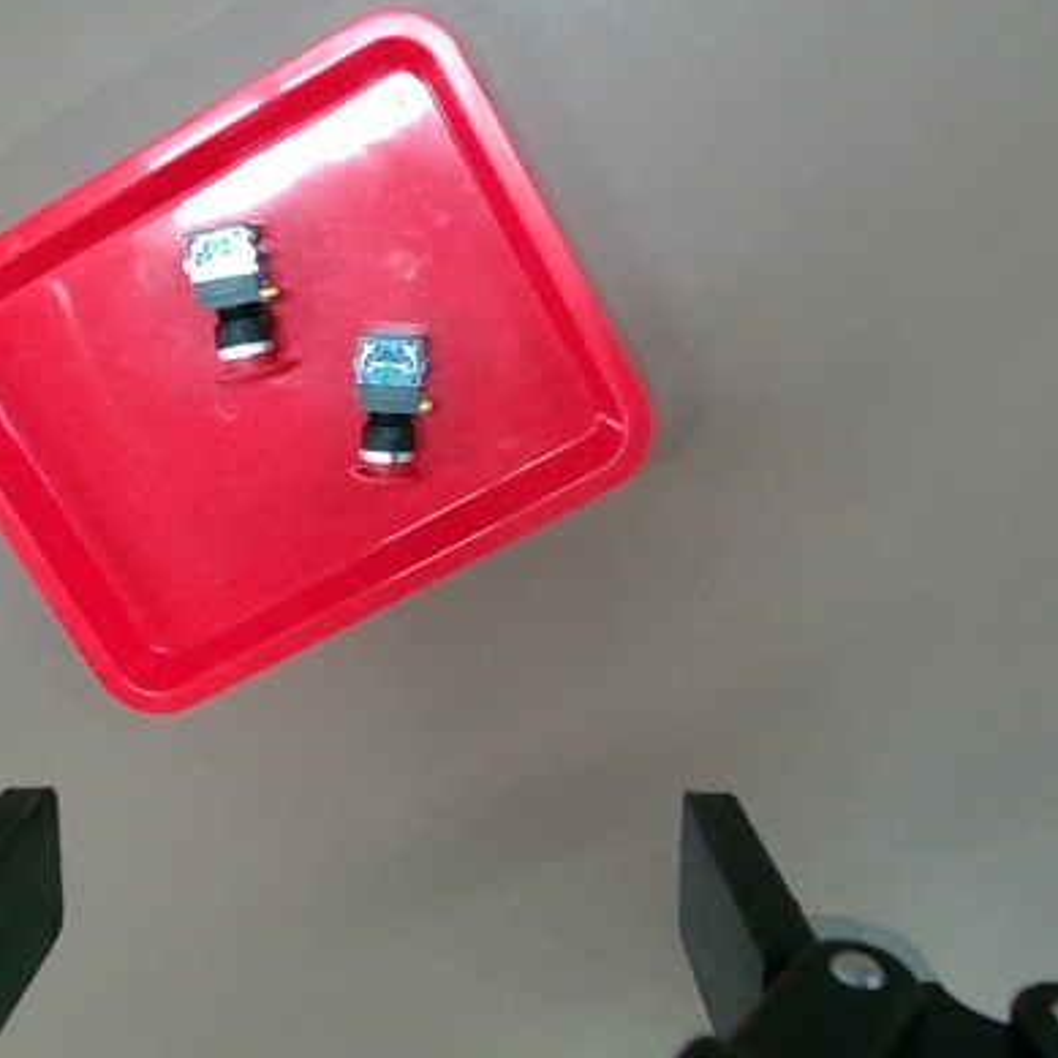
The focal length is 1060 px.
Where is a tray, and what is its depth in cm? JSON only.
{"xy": [110, 572], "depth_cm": 58.5}
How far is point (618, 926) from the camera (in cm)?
62.0
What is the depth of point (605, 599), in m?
0.581
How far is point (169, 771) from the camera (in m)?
0.609
